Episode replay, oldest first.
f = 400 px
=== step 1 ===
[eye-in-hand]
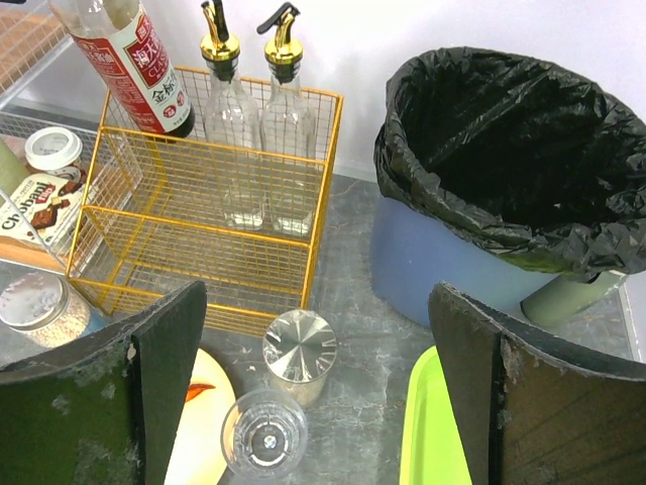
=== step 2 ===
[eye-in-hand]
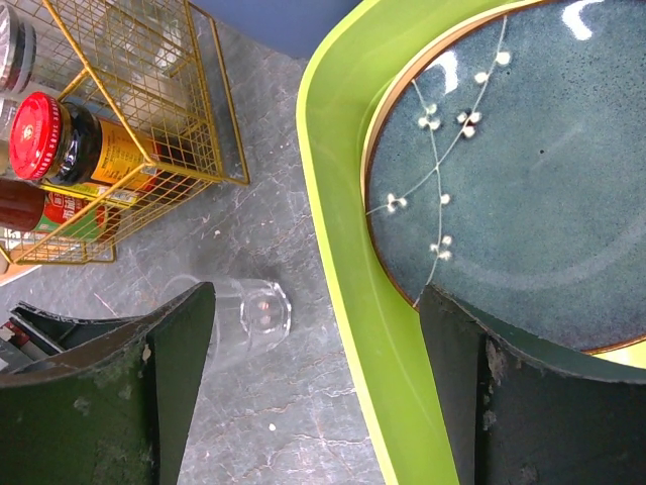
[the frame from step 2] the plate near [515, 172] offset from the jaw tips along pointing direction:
0.111 m
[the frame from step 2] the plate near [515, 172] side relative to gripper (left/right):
Right
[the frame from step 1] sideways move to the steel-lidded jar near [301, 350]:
0.015 m left
